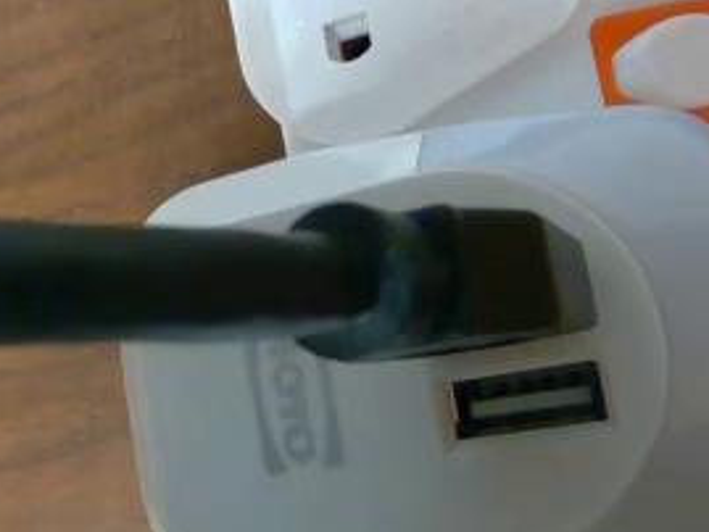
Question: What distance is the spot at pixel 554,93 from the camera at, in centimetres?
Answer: 11.0 centimetres from the camera.

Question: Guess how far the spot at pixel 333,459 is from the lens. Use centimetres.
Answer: Around 8.2 centimetres.

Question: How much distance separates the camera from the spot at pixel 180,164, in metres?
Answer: 0.156 metres or so.

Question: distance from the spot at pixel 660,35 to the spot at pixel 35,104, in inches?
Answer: Close to 4.6 inches.

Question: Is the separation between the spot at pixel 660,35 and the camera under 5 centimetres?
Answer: No

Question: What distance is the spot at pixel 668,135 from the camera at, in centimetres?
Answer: Around 8.2 centimetres.

